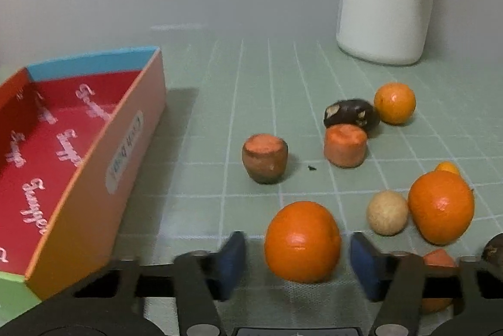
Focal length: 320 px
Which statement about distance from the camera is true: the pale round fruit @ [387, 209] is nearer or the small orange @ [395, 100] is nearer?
The pale round fruit is nearer

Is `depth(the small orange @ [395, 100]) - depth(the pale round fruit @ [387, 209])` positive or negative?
Positive

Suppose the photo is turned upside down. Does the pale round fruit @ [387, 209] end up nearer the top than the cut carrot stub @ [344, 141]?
Yes

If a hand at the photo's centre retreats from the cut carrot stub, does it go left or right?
Left

